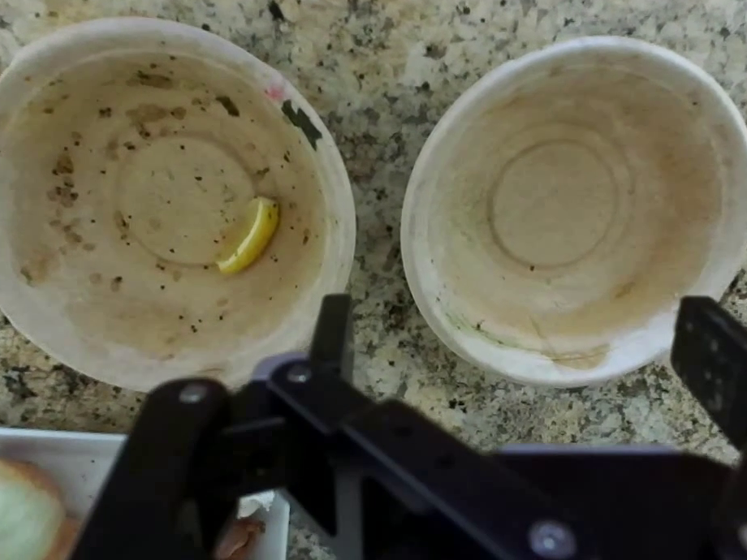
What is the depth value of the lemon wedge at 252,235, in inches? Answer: Measured from the camera, the lemon wedge at 252,235 is 14.2 inches away.
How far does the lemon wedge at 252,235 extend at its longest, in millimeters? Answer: At its longest, the lemon wedge at 252,235 measures roughly 54 millimeters.
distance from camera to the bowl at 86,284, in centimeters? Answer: The bowl at 86,284 sits 36.4 centimeters from the camera.
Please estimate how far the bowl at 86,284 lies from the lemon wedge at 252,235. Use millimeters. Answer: The vector from the bowl at 86,284 to the lemon wedge at 252,235 has a length of 107 millimeters.
